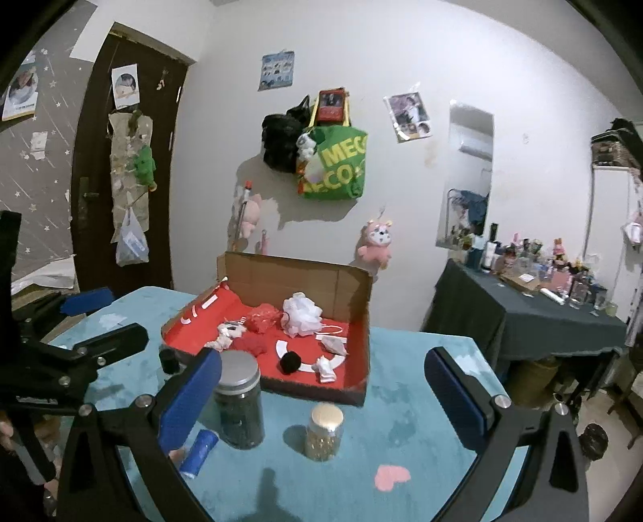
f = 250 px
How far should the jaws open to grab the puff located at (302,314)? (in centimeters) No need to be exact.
Approximately 8 cm.
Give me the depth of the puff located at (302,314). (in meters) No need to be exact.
Approximately 0.49 m.
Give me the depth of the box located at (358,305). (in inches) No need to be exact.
Approximately 22 in.
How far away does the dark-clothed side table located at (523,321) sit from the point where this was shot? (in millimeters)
Approximately 638 mm.
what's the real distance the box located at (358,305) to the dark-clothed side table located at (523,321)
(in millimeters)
Approximately 628 mm.
